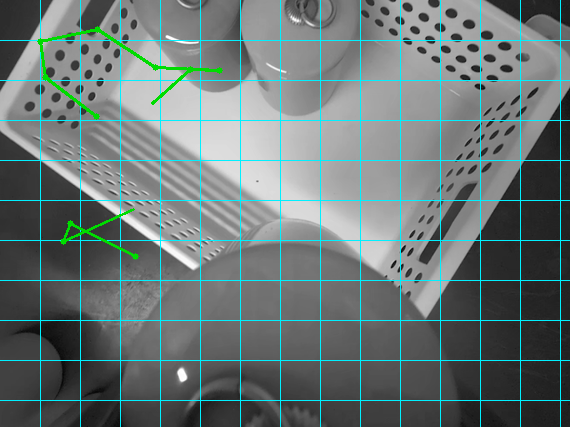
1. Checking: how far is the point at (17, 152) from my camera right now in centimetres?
roughly 28.9 cm
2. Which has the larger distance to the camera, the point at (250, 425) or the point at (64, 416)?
the point at (64, 416)
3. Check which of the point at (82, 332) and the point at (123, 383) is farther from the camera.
the point at (82, 332)
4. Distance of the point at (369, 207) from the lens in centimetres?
roughly 28.6 cm
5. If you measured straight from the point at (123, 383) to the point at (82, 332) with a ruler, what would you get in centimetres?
roughly 28.9 cm
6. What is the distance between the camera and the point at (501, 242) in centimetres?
roughly 28.2 cm
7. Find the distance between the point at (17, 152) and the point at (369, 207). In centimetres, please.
roughly 36.2 cm
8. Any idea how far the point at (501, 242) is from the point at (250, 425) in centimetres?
roughly 30.4 cm
